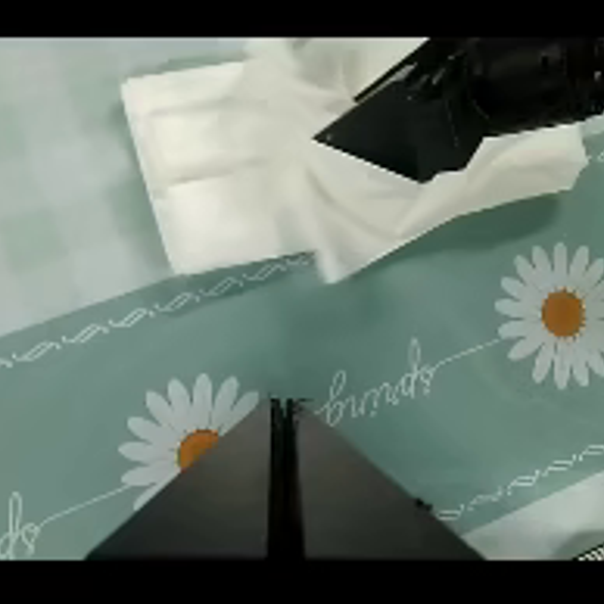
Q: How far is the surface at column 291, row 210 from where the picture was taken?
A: Roughly 57.0 cm
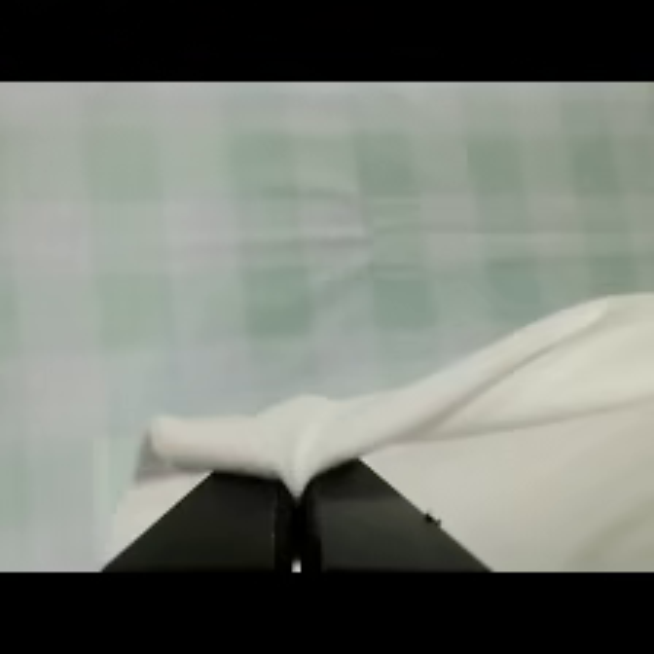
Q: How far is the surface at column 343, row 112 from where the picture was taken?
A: Roughly 41.7 cm
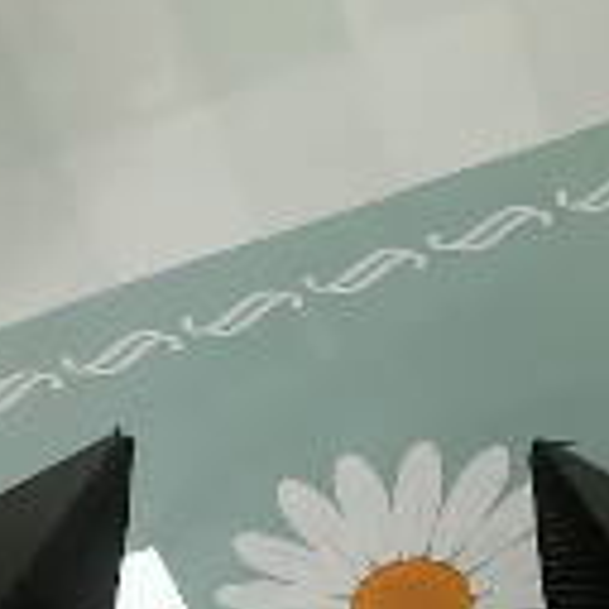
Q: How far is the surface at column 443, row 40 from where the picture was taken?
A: Roughly 28.1 cm
